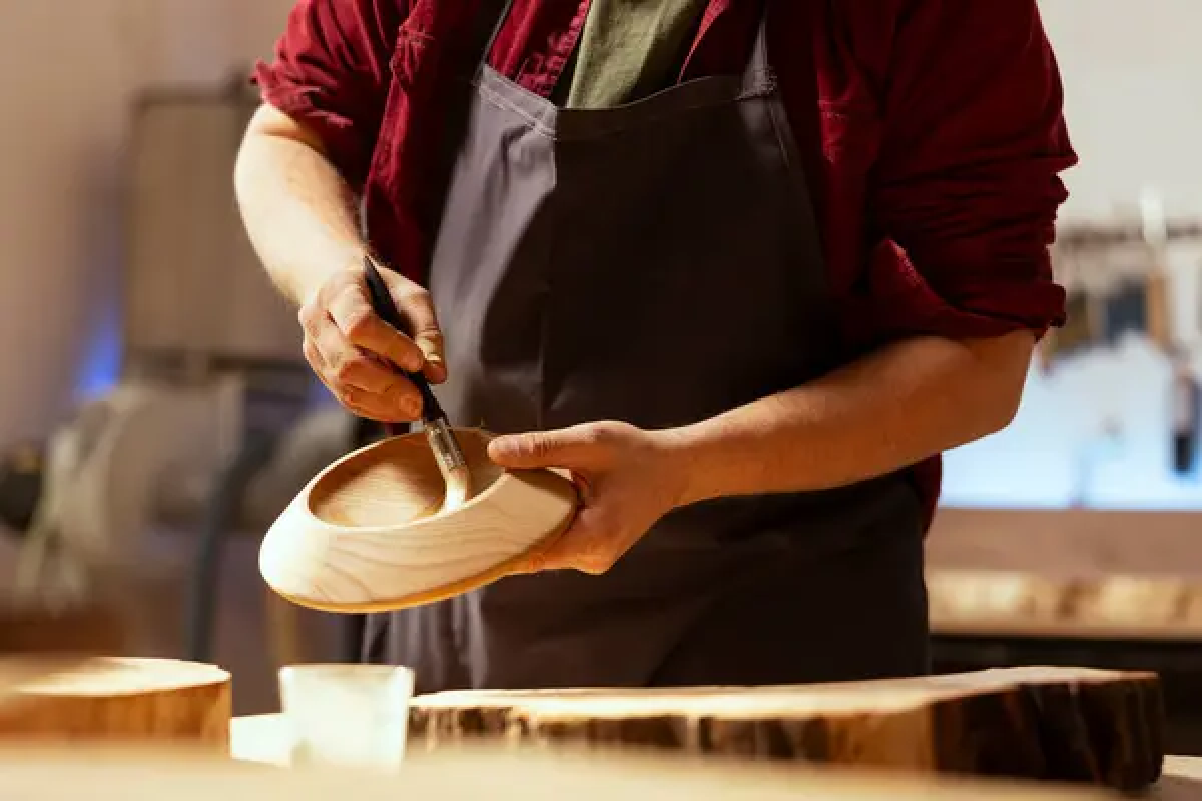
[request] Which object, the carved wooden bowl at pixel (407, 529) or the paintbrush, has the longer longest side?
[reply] carved wooden bowl
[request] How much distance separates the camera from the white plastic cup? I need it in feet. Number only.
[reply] 5.3
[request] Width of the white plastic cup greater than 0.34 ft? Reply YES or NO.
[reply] NO
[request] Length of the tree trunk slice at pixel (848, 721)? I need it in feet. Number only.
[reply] 1.4
